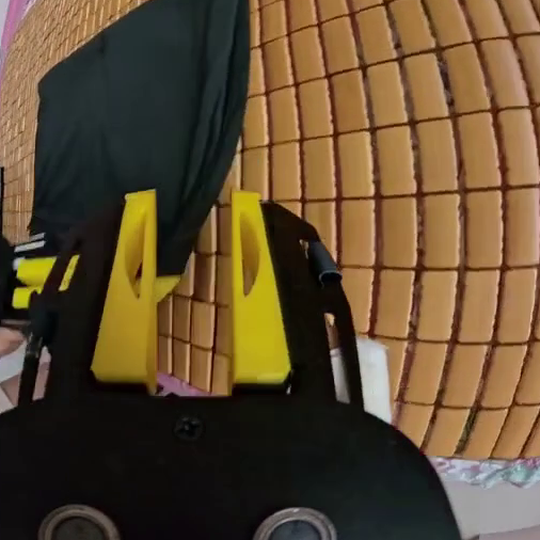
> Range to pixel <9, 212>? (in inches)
About 23.7 inches.
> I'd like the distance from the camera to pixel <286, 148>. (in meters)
It's roughly 0.207 meters from the lens.
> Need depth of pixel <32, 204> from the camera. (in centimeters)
Roughly 48.0 centimeters.
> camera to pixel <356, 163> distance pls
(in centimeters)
That's 18.5 centimeters.
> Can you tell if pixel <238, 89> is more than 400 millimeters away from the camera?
no
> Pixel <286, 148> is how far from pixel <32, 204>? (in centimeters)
About 57.3 centimeters.
